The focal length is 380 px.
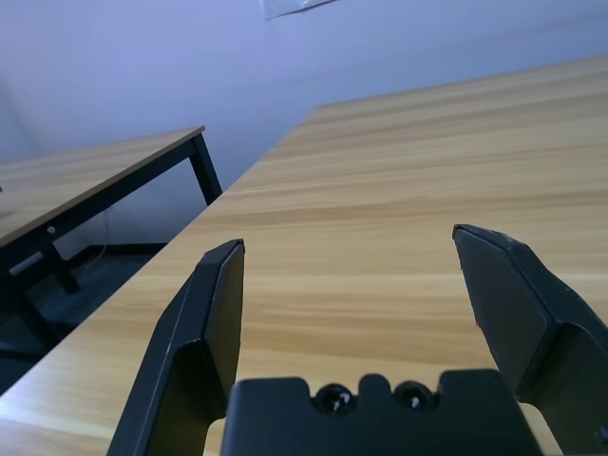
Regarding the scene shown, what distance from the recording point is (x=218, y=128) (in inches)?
56.28

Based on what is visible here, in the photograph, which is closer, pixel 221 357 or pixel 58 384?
pixel 221 357

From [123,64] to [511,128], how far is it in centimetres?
144.4

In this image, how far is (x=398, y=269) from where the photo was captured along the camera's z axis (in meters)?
0.286

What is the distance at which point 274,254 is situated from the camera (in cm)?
35.2

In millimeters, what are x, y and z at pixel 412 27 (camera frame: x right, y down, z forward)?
(298, -561, 1036)

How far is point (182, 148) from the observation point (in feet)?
3.329

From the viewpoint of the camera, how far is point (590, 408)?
71mm

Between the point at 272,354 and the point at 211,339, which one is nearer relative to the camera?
the point at 211,339

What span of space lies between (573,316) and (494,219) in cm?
26.4

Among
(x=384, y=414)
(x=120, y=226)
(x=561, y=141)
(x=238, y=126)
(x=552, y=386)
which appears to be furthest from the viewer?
(x=120, y=226)

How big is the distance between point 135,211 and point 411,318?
1842 mm

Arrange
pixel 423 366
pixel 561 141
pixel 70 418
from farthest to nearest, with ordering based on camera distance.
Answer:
pixel 561 141
pixel 70 418
pixel 423 366

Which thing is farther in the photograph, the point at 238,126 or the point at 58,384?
the point at 238,126

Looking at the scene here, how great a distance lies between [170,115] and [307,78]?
599 mm

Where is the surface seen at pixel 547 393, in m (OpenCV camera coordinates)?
(0.054, 0.037, 0.083)

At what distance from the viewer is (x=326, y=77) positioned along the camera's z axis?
3.910 feet

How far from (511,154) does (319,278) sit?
0.281 metres

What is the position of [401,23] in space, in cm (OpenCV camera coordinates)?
(26.8, -57.5, 104.2)

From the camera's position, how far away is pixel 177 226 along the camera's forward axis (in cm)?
179.3

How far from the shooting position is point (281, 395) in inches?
2.42

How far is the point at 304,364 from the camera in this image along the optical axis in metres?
0.222

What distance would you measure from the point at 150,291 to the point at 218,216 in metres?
0.147
